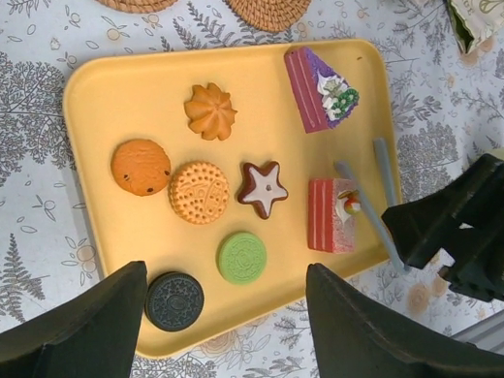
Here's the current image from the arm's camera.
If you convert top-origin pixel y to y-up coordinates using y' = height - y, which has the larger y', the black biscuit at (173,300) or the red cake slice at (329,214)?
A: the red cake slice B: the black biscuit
A

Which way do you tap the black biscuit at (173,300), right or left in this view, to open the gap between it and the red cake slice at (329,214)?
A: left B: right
A

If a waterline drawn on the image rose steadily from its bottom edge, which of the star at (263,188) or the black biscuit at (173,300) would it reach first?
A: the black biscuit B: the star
A

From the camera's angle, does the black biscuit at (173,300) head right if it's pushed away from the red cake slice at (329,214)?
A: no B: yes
A

